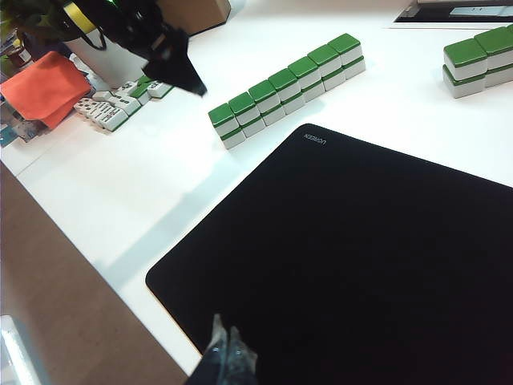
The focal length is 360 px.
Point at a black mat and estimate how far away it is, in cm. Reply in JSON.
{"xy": [345, 257], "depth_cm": 33.8}
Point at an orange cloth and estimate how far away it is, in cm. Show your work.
Location: (44, 84)
Opposite edges: (19, 114), (71, 62)
Apparent size = √((71 − 19)² + (114 − 62)²) = 74 px
Physical size ≈ 16.1 cm
Distance from the camera = focal length × physical size ÷ apparent size = 360 × 16.1 ÷ 74 = 78.3 cm
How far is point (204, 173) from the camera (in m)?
0.51
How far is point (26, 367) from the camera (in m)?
0.40
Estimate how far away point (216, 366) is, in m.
0.08
